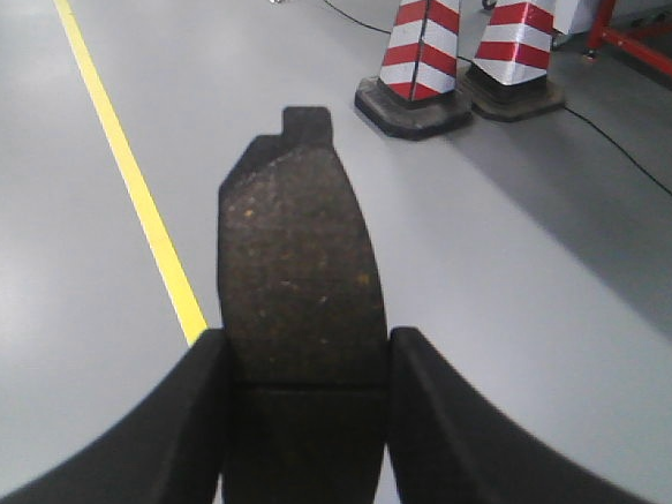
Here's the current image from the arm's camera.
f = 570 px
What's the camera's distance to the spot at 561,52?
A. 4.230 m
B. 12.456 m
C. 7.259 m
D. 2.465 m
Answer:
D. 2.465 m
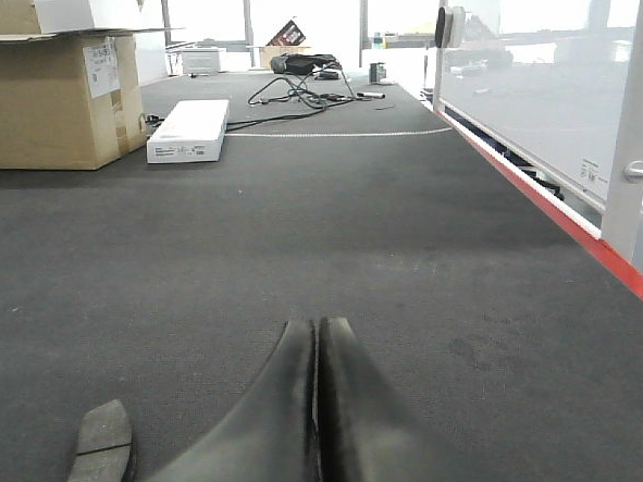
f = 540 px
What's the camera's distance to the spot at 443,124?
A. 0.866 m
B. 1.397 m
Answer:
B. 1.397 m
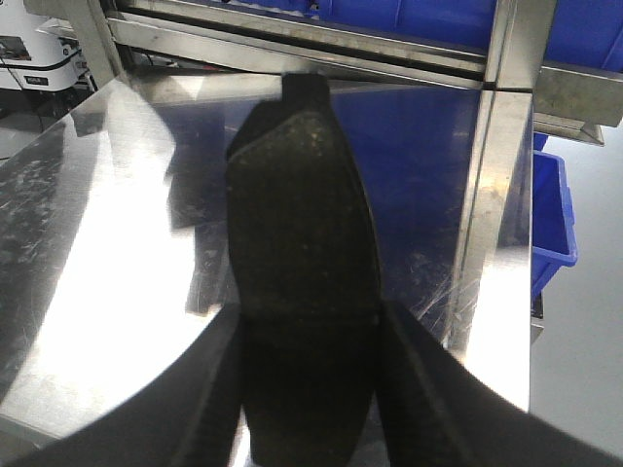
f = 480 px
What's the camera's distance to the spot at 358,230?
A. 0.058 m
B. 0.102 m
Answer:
B. 0.102 m
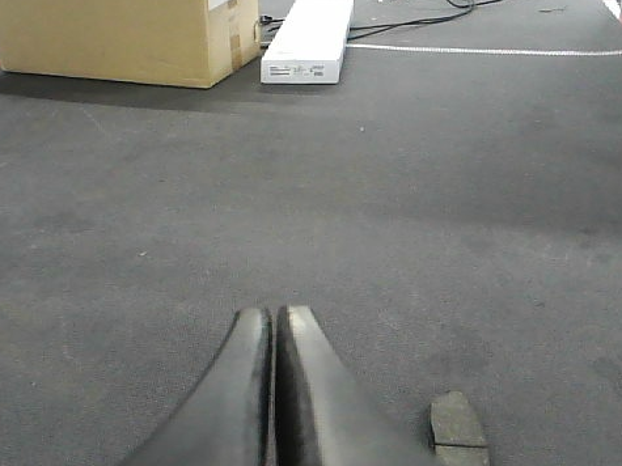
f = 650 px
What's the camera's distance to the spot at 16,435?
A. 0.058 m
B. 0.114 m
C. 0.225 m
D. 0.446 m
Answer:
D. 0.446 m
